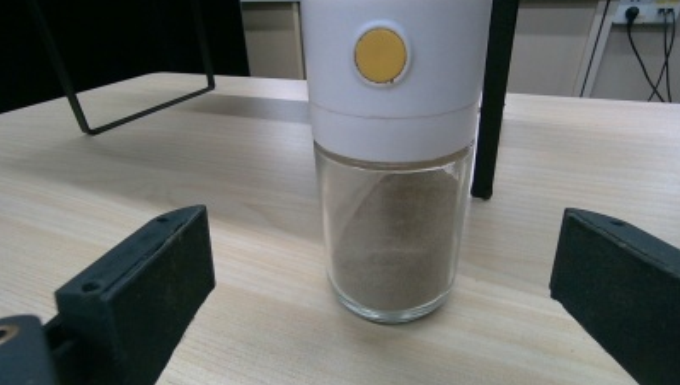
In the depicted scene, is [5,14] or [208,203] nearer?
[208,203]

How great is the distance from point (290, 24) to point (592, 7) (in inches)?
43.68

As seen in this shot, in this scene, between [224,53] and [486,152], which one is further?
[224,53]

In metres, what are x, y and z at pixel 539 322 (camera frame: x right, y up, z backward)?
(0.090, -0.059, -0.164)

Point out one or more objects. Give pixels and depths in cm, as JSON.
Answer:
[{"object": "white-capped spice jar", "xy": [392, 160], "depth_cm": 12.4}]

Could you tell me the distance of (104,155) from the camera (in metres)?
0.355

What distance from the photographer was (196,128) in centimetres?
41.3

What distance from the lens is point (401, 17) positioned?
0.103m

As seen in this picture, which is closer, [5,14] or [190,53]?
[5,14]

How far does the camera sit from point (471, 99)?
0.399 feet

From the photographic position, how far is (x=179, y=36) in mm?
1204

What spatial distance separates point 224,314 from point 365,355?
0.070m

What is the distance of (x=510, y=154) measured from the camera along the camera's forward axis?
0.321m

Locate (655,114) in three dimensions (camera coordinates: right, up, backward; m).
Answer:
(0.346, 0.085, -0.399)

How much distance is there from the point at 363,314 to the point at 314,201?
0.370ft

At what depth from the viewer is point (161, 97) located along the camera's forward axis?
516mm

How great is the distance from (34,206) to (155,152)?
108 mm

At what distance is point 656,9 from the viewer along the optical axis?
1106 mm
